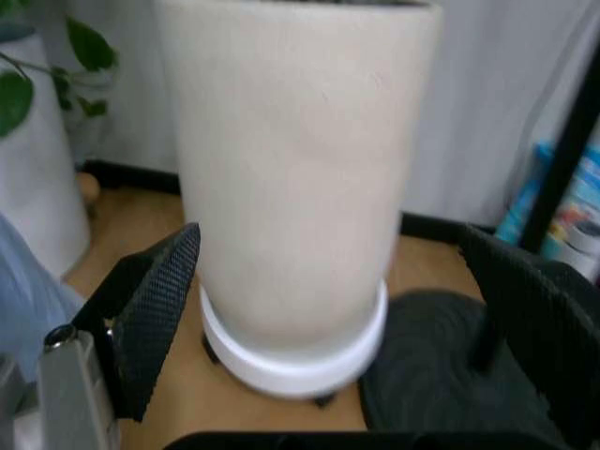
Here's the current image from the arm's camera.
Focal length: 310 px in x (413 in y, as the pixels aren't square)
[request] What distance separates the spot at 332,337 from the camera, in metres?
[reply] The depth is 0.504 m.
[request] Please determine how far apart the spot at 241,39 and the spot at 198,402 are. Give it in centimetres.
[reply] Best guess: 49.8 cm.
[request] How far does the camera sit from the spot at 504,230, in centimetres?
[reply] 75.6 cm from the camera.
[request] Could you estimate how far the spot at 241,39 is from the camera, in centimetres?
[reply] Somewhere near 31.1 cm.
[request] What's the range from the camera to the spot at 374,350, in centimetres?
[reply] About 60.9 cm from the camera.
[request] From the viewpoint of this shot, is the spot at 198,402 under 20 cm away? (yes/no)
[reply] No
